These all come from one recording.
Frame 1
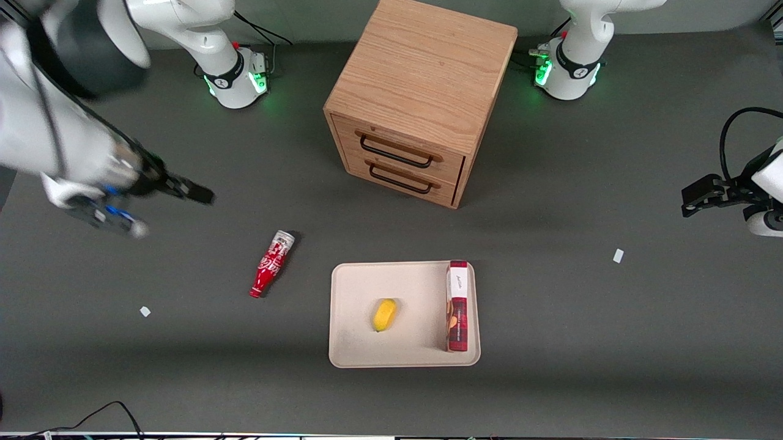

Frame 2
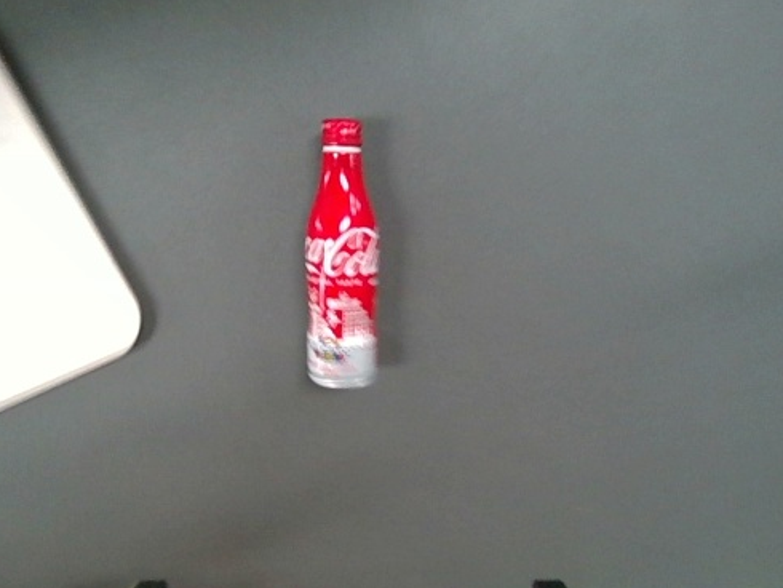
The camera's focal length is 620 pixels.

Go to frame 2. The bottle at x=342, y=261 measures 5.1 centimetres across.
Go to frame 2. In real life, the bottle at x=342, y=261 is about 18.2 centimetres long.
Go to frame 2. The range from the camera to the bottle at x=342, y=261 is 41.1 centimetres.
